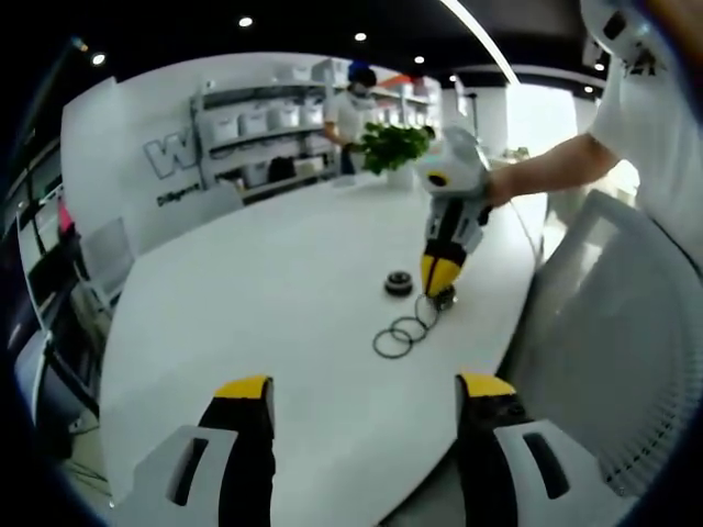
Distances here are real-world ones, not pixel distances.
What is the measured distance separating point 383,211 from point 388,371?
542 mm

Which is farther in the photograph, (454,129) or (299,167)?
(299,167)

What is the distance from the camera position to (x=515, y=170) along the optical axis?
10.11 inches

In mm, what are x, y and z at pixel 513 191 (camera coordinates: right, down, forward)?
(218, -110, 264)

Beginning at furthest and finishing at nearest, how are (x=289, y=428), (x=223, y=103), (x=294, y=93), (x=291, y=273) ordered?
(x=294, y=93), (x=223, y=103), (x=291, y=273), (x=289, y=428)

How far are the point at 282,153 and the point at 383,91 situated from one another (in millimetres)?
1703

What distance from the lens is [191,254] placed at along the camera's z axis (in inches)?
23.34

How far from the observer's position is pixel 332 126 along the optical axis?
1.54 metres

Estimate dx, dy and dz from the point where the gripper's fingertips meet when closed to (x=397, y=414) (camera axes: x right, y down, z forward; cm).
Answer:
(3.1, 7.1, 6.3)

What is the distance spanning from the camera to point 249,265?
1.538 feet

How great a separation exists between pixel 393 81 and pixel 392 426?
4571 mm

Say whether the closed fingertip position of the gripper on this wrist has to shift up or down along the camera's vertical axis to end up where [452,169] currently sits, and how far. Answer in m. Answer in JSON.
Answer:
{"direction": "up", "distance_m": 0.166}

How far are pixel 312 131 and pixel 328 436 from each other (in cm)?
304.4

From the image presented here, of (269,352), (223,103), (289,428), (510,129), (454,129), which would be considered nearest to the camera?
(289,428)

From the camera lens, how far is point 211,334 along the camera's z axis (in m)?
0.29

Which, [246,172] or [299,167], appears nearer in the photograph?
[246,172]

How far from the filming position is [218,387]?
0.21 metres

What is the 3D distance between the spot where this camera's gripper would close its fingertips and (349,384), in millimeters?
112

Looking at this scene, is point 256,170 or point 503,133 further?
point 503,133

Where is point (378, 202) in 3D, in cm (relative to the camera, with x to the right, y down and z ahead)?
(6.8, -23.2, 78.5)

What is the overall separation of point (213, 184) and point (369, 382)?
8.435 feet

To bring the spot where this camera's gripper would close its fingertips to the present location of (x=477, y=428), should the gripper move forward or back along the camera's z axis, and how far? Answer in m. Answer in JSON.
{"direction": "back", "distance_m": 0.057}

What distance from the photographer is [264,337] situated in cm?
27.9

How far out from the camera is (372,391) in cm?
20.3

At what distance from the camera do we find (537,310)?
0.863 feet

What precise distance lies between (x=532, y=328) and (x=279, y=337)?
0.33 meters

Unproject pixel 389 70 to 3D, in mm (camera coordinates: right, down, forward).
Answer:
(547, -3561, 3036)
